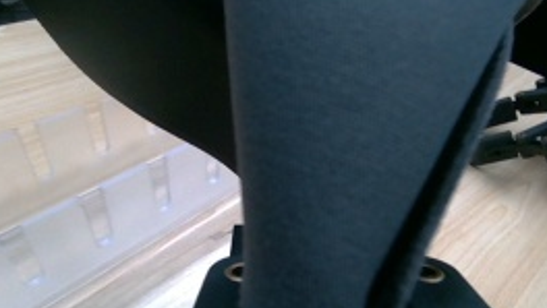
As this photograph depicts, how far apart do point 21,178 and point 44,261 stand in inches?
2.66

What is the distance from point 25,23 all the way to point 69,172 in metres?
0.27

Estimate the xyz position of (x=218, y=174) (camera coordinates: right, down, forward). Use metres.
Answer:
(-0.035, 0.014, 0.285)

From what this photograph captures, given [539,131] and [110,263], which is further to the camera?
[539,131]

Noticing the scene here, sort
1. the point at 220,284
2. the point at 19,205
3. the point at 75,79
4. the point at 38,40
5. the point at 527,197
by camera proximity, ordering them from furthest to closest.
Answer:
the point at 38,40, the point at 75,79, the point at 527,197, the point at 19,205, the point at 220,284

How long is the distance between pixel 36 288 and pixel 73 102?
7.84 inches

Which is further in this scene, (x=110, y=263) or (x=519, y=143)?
(x=519, y=143)

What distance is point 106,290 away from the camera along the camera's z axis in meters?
0.24

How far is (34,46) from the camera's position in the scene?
43.6 centimetres

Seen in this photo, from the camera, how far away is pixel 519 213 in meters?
0.35

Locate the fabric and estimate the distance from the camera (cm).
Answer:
[363, 135], 5.6 cm

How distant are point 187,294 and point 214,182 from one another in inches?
2.86

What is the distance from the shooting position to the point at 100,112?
0.895 feet

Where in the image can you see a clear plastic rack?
[13, 238]

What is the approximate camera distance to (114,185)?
220 mm

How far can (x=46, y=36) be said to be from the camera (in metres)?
0.45

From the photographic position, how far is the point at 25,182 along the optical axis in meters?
0.26

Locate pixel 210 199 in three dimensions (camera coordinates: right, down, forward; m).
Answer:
(-0.042, 0.030, 0.294)

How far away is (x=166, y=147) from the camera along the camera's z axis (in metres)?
0.33
